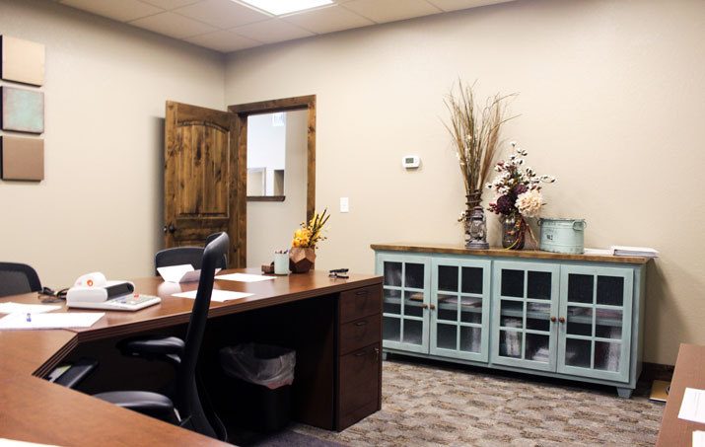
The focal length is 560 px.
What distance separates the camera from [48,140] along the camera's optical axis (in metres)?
3.83

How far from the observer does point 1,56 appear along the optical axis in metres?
3.54

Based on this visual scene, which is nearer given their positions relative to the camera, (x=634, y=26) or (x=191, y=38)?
(x=634, y=26)

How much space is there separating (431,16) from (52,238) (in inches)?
123

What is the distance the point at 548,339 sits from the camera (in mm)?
3250

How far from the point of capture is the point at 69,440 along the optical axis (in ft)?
2.43

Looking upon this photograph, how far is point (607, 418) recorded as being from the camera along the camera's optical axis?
274cm

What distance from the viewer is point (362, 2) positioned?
3779 millimetres

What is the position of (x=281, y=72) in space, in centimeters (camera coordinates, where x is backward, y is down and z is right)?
(-478, -130, -61)

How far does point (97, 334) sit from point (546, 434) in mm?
1987

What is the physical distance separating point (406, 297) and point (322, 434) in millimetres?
1393

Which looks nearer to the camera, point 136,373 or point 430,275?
point 136,373

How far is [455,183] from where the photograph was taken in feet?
13.0

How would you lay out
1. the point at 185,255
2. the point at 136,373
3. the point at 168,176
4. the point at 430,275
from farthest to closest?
the point at 168,176, the point at 430,275, the point at 185,255, the point at 136,373

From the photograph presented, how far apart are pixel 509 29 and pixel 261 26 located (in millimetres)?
1859

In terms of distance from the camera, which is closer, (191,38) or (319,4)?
(319,4)

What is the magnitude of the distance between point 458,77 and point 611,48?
1001 mm

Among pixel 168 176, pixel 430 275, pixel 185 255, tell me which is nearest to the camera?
pixel 185 255

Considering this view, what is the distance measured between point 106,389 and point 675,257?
10.2 feet

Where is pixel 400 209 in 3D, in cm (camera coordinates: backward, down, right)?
(-421, -10, 37)

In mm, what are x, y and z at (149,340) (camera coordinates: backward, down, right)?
(-1524, 322, -558)

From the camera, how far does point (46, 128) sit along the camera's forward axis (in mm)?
3818

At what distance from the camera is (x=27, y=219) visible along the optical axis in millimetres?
3717
